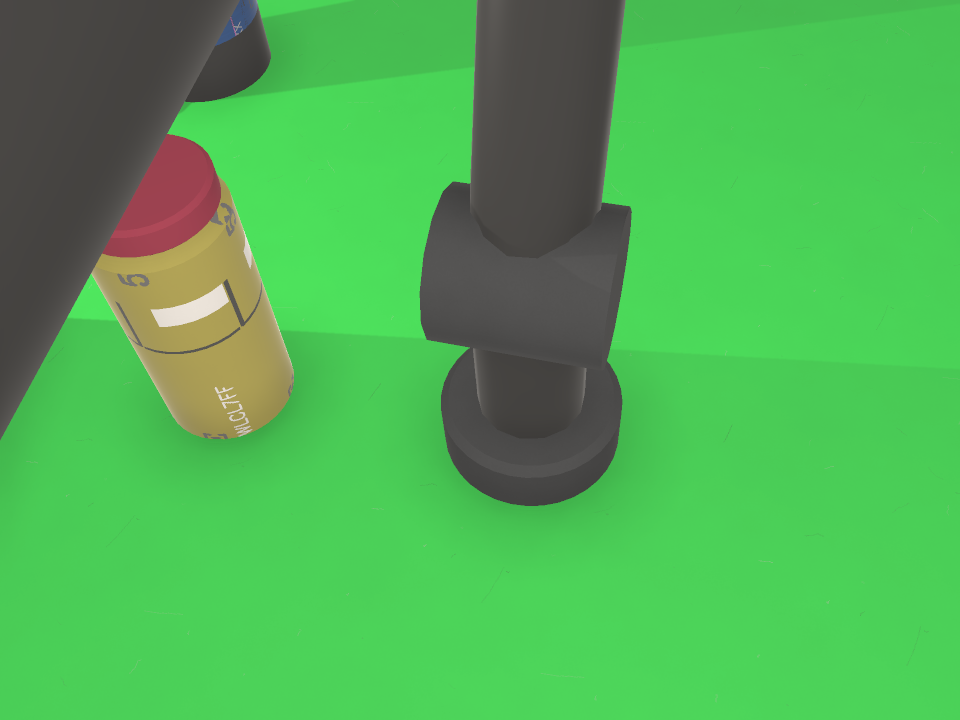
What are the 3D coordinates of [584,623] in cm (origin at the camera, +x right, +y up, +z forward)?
(4.6, -11.6, 41.7)

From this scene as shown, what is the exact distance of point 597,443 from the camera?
433mm

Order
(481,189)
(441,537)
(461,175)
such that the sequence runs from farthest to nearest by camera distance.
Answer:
(461,175)
(441,537)
(481,189)

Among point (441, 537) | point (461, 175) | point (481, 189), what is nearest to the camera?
point (481, 189)

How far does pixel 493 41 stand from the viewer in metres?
0.315

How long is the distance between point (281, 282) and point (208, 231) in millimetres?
162

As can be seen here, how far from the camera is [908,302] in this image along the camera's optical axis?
515mm

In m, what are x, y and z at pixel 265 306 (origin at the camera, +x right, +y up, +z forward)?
(-0.101, 0.025, 0.446)

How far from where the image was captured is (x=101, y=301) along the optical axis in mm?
546

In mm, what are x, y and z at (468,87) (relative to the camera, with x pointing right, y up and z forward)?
(-8, 187, 646)

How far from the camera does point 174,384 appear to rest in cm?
44.2

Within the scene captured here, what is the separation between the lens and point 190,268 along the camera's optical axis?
1.262ft

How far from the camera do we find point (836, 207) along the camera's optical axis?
0.560 metres

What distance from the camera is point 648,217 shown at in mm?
564

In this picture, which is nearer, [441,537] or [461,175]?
[441,537]

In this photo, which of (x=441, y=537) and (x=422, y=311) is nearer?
(x=422, y=311)

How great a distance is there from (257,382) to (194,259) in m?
0.091

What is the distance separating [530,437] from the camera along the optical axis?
43.4cm

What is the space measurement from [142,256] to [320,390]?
145mm

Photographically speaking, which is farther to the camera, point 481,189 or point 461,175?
point 461,175

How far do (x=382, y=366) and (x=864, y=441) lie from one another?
0.814 ft

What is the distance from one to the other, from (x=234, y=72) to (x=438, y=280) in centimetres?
36.4

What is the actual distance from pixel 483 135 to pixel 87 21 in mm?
251
